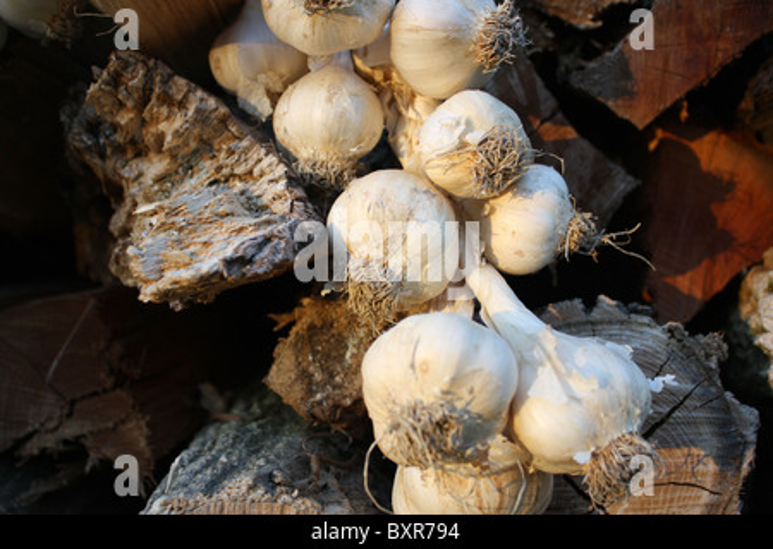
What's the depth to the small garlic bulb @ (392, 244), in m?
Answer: I'd say 0.302 m.
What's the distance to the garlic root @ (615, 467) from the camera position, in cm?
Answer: Maybe 26.6 cm.
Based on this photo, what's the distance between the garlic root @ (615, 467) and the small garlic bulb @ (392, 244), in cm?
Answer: I'd say 10.8 cm.
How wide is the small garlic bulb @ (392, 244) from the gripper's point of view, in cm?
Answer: About 4.6 cm, judging by the image.
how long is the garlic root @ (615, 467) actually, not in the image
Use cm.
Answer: Approximately 2.6 cm.
